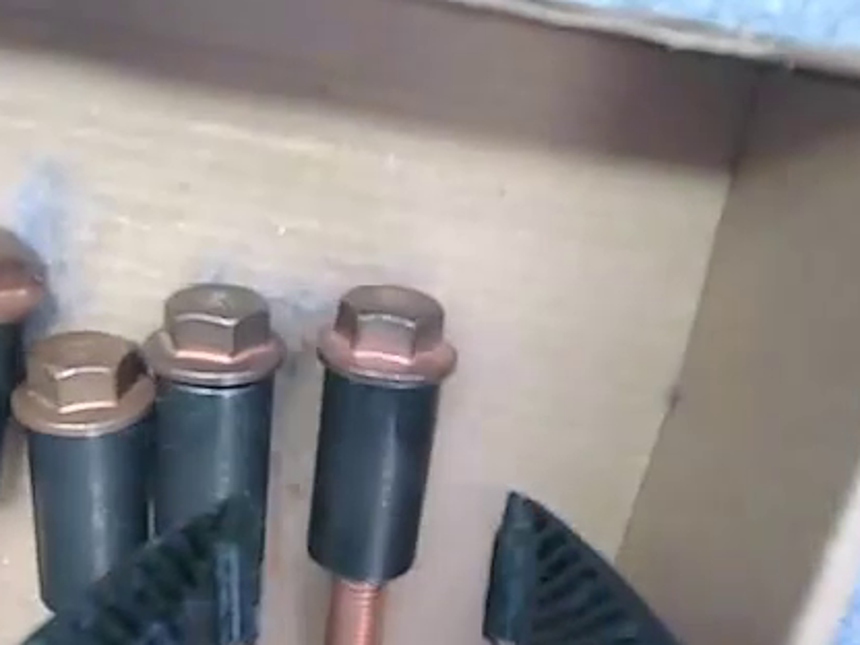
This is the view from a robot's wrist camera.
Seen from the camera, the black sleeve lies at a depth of 14 centimetres.
